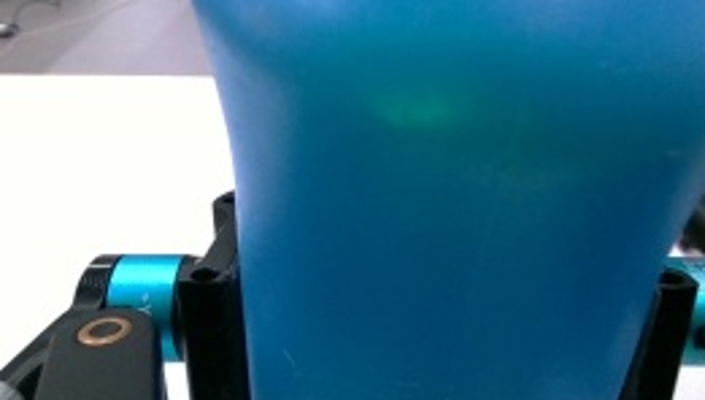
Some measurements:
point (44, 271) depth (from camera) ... 10.5 in
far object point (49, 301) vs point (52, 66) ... Point (52, 66)
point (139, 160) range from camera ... 13.7 in
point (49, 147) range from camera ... 14.1 in
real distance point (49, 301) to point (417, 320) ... 9.4 in
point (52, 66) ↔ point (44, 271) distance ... 84.4 in
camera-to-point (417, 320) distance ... 2.4 in
